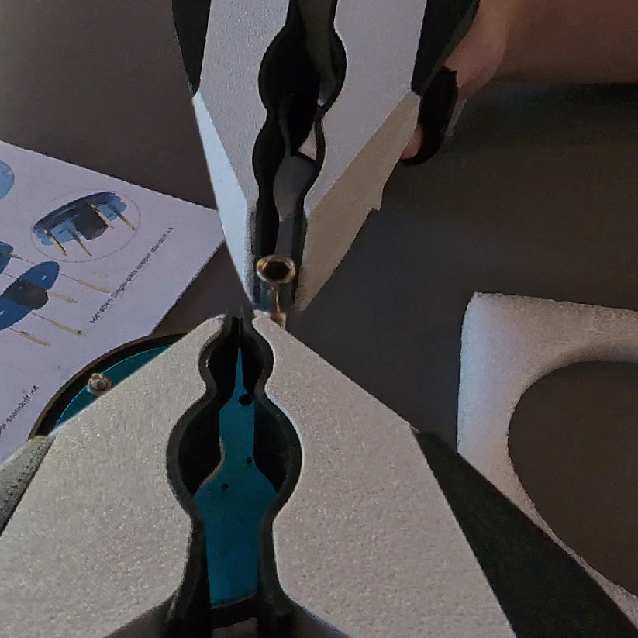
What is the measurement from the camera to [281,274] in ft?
0.539

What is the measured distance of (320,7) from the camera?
0.702ft

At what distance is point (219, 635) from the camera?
158mm

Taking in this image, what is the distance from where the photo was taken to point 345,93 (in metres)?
0.177

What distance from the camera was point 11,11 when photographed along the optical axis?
1.245 feet

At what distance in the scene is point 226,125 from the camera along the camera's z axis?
0.179 meters
